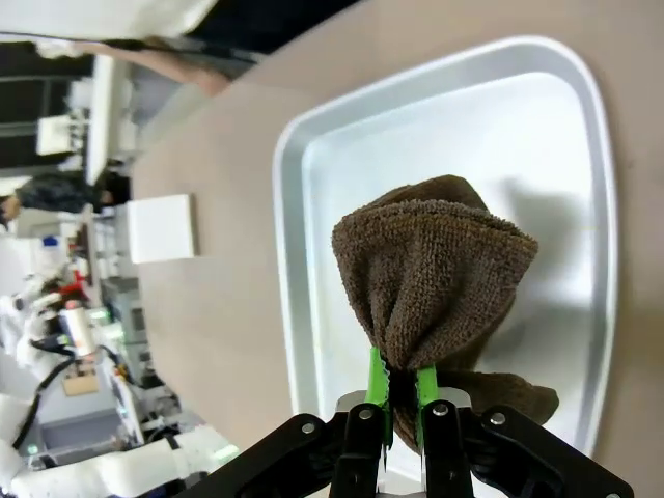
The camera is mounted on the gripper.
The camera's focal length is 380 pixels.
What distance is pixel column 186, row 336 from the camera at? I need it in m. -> ~0.713 m
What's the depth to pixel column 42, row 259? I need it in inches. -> ~180.9 in
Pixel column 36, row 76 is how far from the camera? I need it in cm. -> ~384.9 cm
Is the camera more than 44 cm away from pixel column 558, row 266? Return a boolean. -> false
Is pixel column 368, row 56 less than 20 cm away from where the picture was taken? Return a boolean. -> false
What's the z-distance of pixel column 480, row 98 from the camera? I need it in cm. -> ~22.5 cm
